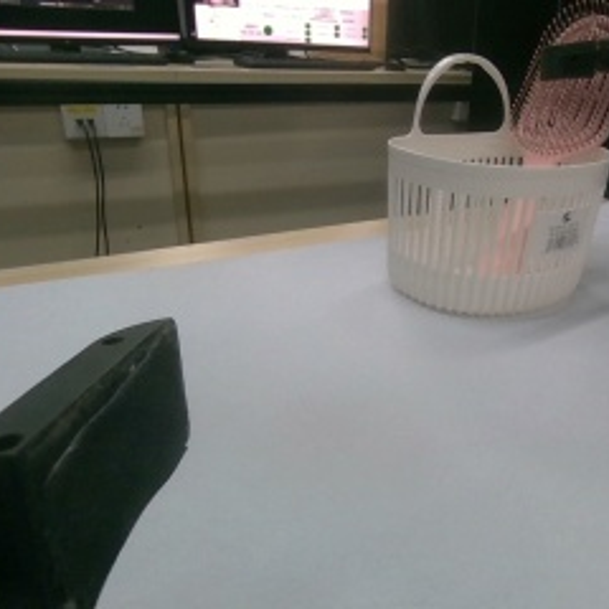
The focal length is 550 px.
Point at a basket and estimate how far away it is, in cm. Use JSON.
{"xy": [488, 219], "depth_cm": 32.8}
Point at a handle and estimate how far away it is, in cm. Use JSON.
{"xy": [463, 57], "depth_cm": 38.5}
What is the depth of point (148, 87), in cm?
124.6
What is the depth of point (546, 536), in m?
0.20
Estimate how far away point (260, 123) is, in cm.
149.3
